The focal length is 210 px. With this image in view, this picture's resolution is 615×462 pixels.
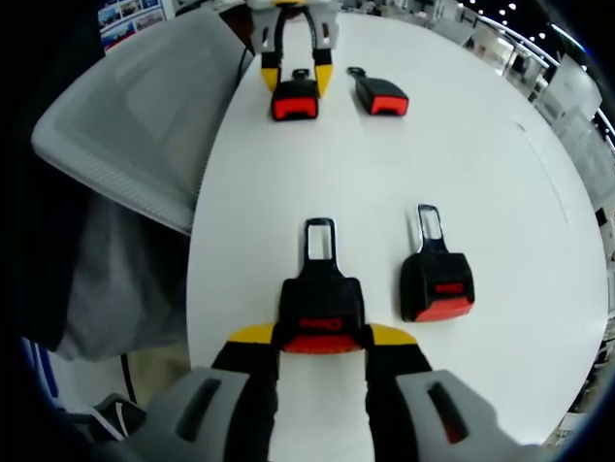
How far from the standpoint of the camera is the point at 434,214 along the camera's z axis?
152mm

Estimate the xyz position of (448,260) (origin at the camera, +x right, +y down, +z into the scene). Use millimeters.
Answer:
(93, 19, 111)

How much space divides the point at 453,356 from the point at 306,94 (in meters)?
0.28

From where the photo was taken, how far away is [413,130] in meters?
0.19

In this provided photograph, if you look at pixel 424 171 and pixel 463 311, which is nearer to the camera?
pixel 463 311

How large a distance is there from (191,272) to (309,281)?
3.88 inches

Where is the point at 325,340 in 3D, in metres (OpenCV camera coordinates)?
(0.010, 0.060, 0.102)

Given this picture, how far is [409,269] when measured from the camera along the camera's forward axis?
0.399ft

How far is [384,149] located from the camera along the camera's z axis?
7.17 inches

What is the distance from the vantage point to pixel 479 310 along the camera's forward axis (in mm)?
116

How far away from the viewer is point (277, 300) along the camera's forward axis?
135 millimetres

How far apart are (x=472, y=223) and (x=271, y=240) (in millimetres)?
182

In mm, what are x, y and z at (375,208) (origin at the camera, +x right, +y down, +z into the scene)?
(54, -18, 157)

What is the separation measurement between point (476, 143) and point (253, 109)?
0.30m

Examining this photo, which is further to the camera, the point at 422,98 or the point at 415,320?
the point at 422,98

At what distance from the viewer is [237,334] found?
87mm

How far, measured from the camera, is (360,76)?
24.4 centimetres

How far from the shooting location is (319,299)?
0.12 metres

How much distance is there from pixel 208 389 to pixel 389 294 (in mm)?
124

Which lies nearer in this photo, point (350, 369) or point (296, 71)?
point (350, 369)

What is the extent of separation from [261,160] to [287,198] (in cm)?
5.3

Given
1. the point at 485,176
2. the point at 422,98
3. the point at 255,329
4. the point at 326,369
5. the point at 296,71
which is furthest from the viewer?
the point at 296,71

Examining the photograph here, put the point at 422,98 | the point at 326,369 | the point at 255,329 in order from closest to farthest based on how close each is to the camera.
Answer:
1. the point at 255,329
2. the point at 326,369
3. the point at 422,98
